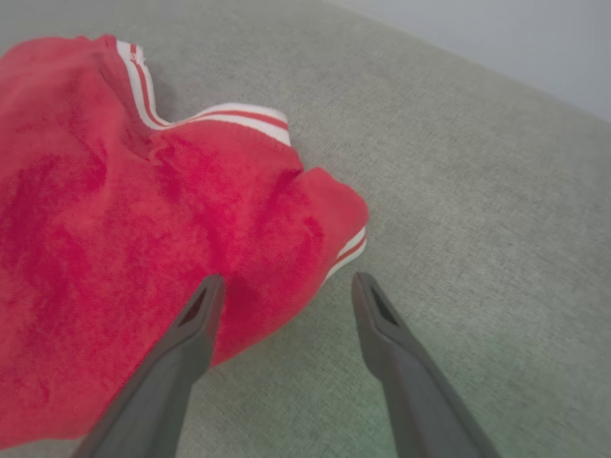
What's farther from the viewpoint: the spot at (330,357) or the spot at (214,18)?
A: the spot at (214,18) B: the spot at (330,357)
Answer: A
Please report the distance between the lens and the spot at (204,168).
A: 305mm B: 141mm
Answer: B
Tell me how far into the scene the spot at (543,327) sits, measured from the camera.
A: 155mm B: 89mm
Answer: A
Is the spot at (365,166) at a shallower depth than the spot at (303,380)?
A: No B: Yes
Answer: A
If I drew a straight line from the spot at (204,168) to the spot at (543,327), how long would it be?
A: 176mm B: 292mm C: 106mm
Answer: A
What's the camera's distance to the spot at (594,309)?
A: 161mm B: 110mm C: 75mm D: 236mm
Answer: A
